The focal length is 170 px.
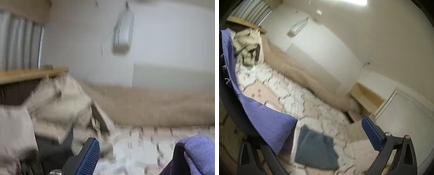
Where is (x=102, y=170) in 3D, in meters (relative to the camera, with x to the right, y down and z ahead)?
(-0.032, 0.306, 0.565)

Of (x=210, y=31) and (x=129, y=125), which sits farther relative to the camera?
(x=210, y=31)

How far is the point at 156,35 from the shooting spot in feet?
4.116

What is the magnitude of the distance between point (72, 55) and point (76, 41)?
125mm

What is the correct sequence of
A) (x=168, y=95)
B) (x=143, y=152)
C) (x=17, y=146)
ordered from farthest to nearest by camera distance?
(x=168, y=95) > (x=143, y=152) > (x=17, y=146)

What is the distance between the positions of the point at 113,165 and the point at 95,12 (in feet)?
3.921

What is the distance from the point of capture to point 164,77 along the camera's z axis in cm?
127.4

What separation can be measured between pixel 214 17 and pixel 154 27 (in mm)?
566

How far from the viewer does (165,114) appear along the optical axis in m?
1.008

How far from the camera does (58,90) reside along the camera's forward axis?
26.29 inches

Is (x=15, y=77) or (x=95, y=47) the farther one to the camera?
(x=95, y=47)

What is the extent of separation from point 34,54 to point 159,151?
1257mm

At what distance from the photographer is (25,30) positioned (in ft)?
3.785

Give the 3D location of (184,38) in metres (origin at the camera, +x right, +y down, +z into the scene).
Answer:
(0.617, -0.422, 1.213)

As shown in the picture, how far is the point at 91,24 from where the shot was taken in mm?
1339

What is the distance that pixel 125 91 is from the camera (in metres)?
1.220

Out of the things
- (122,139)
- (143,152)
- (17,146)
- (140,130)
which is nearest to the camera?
(17,146)

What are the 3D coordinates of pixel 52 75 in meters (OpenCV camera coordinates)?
(-0.420, -0.090, 1.194)

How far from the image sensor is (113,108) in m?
1.069

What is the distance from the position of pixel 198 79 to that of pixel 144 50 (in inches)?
20.38

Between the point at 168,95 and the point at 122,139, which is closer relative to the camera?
the point at 122,139

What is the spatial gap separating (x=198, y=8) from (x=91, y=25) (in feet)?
3.046

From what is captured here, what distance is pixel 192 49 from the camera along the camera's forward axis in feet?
3.967
